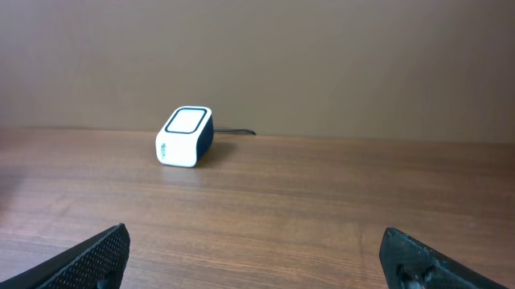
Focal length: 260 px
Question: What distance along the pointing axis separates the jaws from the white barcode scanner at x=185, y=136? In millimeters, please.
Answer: roughly 388 mm

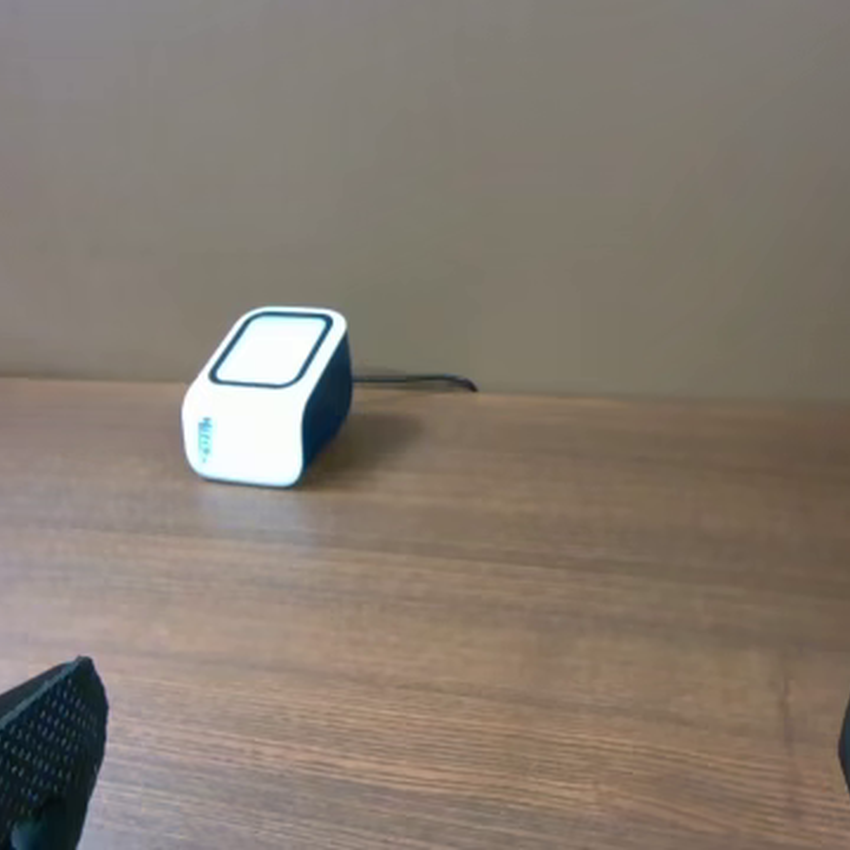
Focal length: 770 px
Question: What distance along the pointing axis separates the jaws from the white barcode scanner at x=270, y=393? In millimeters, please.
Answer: roughly 390 mm

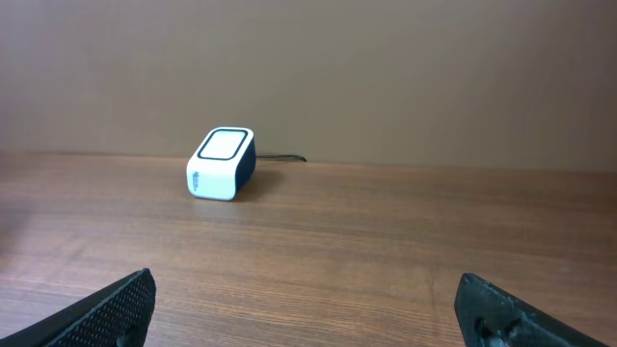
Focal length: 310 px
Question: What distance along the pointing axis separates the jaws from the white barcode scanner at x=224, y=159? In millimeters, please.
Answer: roughly 397 mm

